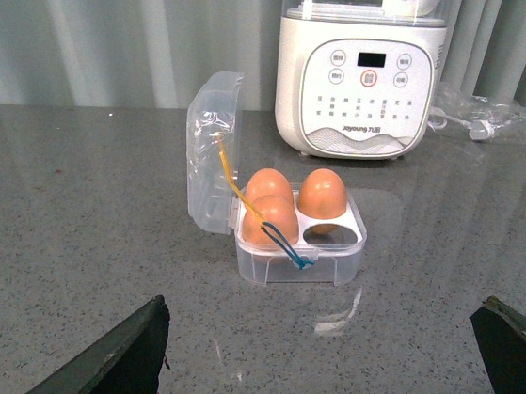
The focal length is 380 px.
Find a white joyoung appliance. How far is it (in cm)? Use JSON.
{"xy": [359, 61], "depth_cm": 41.6}
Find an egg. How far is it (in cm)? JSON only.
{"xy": [322, 197], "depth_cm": 30.9}
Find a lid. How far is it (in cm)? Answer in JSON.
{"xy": [214, 113], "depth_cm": 22.1}
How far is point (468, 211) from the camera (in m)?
0.41
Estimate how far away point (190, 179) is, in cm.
24.8
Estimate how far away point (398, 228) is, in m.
0.37
